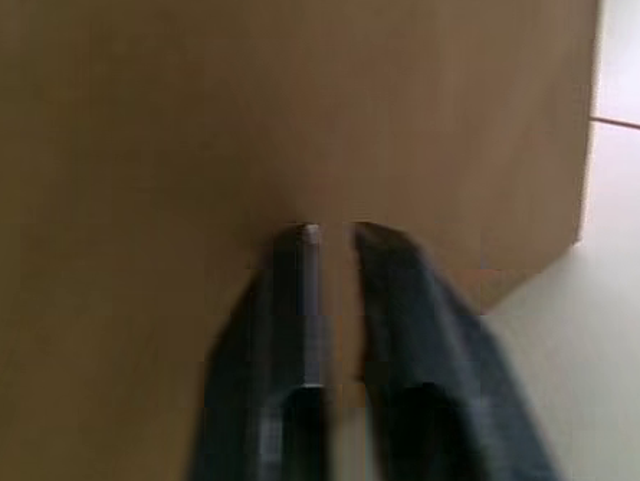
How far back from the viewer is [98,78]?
68 millimetres

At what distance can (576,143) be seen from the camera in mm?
144

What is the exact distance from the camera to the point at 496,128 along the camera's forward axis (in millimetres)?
119

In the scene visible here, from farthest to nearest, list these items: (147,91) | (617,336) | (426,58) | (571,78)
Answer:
(617,336) > (571,78) > (426,58) > (147,91)

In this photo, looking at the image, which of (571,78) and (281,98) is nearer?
(281,98)

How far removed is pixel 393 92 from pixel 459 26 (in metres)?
0.02

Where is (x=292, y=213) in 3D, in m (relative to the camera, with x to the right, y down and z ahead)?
(-0.005, -0.005, 0.096)

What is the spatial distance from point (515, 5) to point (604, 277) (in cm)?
11.1

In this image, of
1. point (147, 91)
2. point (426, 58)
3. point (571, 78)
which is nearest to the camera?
point (147, 91)

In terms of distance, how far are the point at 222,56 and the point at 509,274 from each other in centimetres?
12.2

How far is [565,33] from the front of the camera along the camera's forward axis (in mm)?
119

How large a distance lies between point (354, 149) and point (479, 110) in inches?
1.24

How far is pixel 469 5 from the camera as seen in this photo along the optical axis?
0.318 ft

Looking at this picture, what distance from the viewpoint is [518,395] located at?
0.224 feet

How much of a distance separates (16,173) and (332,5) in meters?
0.05

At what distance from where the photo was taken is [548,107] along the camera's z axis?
128 millimetres

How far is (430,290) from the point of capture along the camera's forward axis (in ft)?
0.25

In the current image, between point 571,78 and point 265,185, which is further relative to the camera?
point 571,78

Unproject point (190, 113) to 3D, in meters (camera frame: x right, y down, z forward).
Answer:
(-0.018, -0.018, 0.077)

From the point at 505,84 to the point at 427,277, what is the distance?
5.6cm

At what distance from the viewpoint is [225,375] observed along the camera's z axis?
0.07 m

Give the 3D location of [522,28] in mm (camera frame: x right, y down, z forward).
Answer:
(40, -41, 109)
